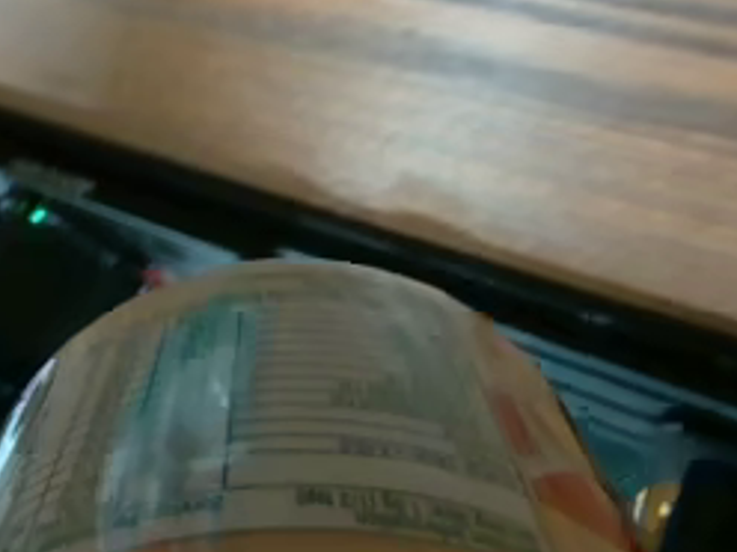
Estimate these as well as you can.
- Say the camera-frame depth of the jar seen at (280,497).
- About 2.6 in.
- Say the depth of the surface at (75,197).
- About 13.6 in.
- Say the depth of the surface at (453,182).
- About 10.2 in.
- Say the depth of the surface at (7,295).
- About 12.4 in.
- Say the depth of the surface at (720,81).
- About 7.0 in.
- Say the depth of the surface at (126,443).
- About 2.9 in.
